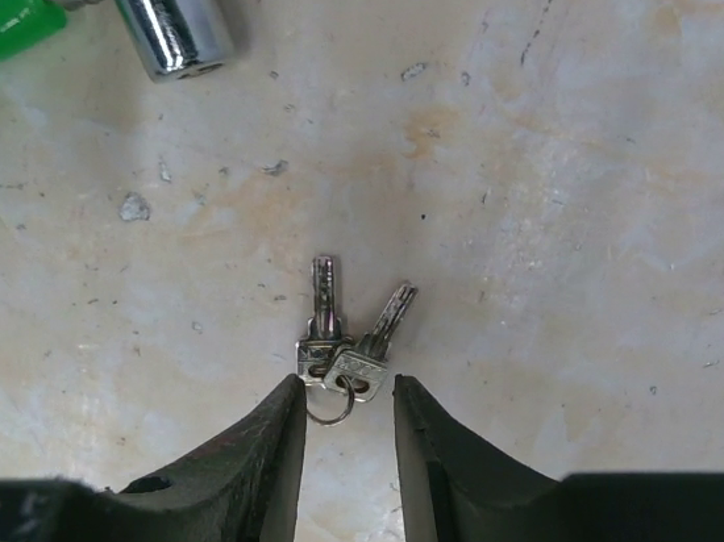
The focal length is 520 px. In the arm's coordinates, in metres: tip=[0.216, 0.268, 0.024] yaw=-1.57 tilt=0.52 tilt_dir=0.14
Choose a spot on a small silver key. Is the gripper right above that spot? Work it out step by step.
Small silver key: at (361, 362)
Going straight down, the gripper lands at: (355, 372)
Error right in the picture ≈ 0.001 m
Error up in the picture ≈ 0.003 m
Picture right, in the arm's axes = (cos(yaw), sin(yaw)) = (cos(-1.57), sin(-1.57)) = (0.001, -1.000)
Picture up, in the arm's axes = (-sin(yaw), cos(yaw)) = (1.000, 0.001)
Move = error right × picture right + error up × picture up = 0.001 × (0.001, -1.000) + 0.003 × (1.000, 0.001) = (0.003, -0.001) m
Goal = tip + move = (0.216, 0.268) + (0.003, -0.001) = (0.219, 0.267) m
Distance to move = √(0.003² + (-0.001)²) = 0.003 m
Lined up (within 0.02 m)? 0.003 < 0.02, so yes
